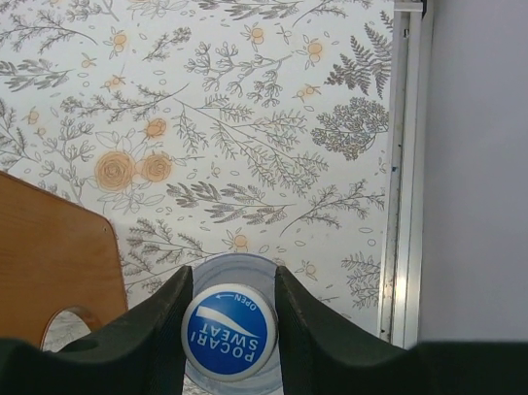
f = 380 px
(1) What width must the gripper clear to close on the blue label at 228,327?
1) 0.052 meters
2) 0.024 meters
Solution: 2)
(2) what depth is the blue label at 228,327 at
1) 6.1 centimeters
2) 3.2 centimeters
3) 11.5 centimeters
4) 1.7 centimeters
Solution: 3)
